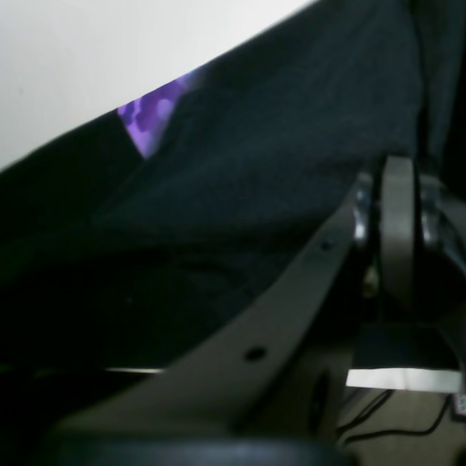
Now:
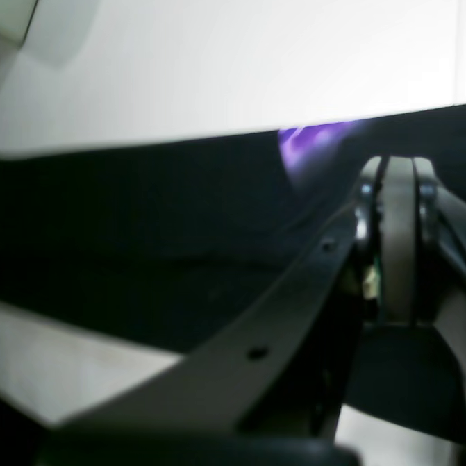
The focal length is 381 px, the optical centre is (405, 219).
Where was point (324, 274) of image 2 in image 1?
on the gripper
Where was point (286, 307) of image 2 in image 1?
on the gripper
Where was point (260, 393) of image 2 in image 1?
on the gripper
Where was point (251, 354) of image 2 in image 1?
on the gripper
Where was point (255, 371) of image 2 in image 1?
on the gripper
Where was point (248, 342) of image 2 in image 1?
on the gripper
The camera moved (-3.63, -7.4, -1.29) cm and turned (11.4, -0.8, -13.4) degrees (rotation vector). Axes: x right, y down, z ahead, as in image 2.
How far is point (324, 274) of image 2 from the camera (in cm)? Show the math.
In image 1: it moves with the camera, so can't triangulate
Estimated depth ~ 7.8 cm
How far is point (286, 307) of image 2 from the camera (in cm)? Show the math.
In image 1: it moves with the camera, so can't triangulate
Estimated depth ~ 6.9 cm
